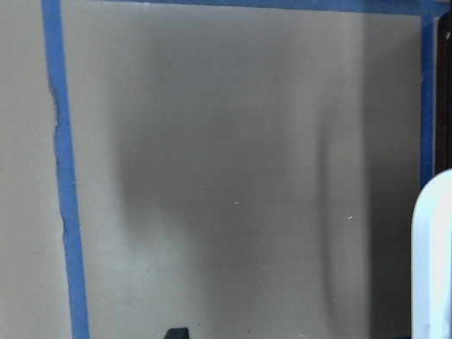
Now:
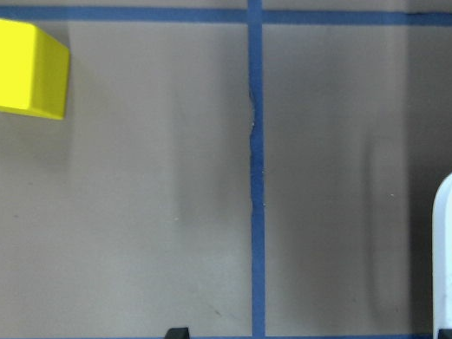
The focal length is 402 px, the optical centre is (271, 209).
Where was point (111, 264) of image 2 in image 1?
out of view
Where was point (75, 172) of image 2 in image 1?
out of view
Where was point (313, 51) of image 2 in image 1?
[129, 34]
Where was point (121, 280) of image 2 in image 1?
out of view
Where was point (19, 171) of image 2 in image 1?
out of view
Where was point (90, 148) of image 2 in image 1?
out of view
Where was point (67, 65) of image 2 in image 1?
out of view
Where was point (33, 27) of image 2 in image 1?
out of view
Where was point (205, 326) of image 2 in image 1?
out of view
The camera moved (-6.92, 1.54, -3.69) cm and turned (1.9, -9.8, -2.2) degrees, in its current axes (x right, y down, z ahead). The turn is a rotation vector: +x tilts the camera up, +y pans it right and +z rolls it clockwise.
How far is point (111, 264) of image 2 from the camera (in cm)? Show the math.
Same point in image 1: out of view, so can't triangulate
Depth ≈ 29.5 cm
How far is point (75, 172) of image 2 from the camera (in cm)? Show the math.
Same point in image 1: out of view, so can't triangulate
Depth ≈ 28.8 cm
